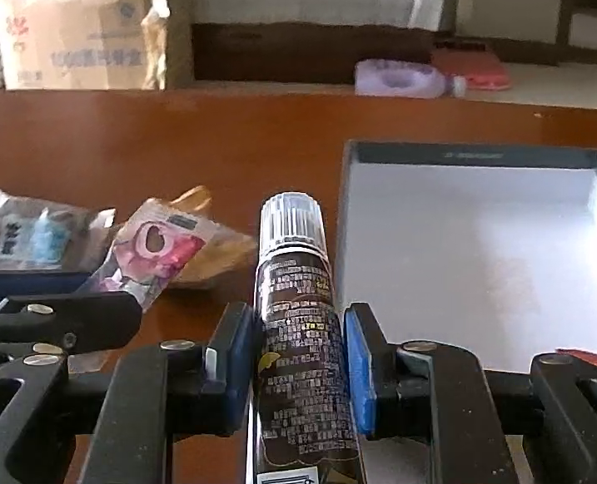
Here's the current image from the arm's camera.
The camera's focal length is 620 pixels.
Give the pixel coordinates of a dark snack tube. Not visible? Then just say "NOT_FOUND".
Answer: (299, 333)
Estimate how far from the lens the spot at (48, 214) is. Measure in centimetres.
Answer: Depth: 33.0 centimeters.
